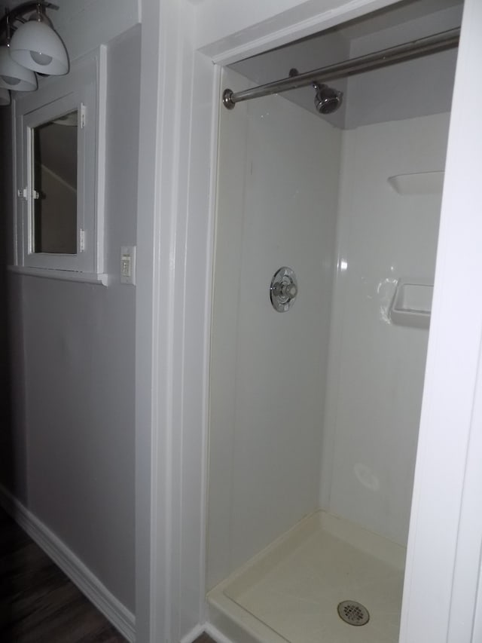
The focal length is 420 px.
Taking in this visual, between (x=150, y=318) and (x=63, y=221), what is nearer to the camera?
(x=150, y=318)

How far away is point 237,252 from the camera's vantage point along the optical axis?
1.42 metres

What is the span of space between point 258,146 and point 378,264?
0.76 m

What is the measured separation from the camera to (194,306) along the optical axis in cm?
126

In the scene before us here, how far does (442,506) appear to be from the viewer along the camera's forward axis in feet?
2.32

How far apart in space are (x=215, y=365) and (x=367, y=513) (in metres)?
1.15

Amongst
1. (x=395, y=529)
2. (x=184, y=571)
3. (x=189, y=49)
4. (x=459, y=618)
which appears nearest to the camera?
(x=459, y=618)

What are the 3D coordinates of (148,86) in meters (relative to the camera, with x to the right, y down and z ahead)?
(-0.25, -0.64, 1.13)

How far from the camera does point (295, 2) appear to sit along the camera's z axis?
921 millimetres

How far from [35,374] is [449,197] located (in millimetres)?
1714

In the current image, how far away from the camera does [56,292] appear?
1600mm

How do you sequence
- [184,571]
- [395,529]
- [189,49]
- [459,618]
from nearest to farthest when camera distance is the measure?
[459,618]
[189,49]
[184,571]
[395,529]

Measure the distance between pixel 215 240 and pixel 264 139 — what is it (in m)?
0.43

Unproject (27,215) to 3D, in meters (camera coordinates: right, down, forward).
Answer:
(-0.85, -0.42, 1.66)

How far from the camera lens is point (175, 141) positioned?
114cm

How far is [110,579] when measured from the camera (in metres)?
1.51

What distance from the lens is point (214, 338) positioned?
138 cm

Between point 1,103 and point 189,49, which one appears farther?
point 1,103

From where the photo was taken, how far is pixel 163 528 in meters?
1.28

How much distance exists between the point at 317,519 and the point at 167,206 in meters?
1.67

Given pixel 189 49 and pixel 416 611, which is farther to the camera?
pixel 189 49

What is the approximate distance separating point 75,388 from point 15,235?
715 mm

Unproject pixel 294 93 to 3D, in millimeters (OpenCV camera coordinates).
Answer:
(202, -854, 1568)
